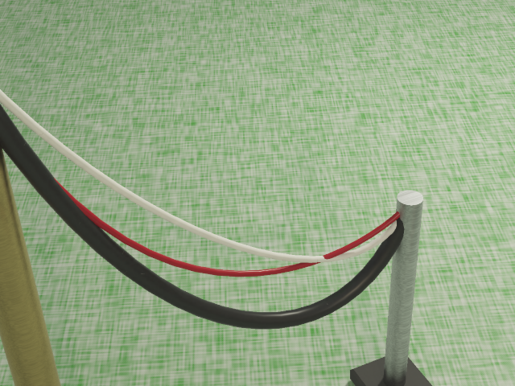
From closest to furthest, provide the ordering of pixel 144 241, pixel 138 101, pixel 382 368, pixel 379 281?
pixel 382 368
pixel 379 281
pixel 144 241
pixel 138 101

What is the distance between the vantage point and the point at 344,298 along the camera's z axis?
639mm

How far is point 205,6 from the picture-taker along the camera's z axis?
56.98 inches

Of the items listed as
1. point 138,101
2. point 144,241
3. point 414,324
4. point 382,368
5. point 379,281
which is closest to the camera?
point 382,368

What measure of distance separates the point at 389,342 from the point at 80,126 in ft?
1.95

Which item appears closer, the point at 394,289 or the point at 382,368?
the point at 394,289

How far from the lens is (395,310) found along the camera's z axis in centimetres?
67.4

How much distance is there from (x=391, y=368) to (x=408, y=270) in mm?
110

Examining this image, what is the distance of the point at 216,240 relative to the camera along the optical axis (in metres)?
0.56

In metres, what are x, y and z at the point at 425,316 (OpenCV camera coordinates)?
(0.162, 0.119, 0.816)

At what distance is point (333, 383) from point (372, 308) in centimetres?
10.5

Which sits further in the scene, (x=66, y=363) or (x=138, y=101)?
(x=138, y=101)

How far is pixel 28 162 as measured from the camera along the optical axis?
46.4cm

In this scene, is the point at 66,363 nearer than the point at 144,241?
Yes

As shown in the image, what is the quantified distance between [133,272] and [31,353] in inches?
3.14

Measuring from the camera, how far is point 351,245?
24.30 inches

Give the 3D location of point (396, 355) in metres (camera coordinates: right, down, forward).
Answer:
(0.115, 0.135, 0.702)

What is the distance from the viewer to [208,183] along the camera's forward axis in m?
1.01

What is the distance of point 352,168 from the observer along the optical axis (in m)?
1.03

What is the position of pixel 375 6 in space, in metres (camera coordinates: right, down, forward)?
(0.198, -0.314, 1.422)

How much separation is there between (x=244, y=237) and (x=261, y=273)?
1.097ft

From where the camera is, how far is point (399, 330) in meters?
0.69

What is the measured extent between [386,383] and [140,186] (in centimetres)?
41.8
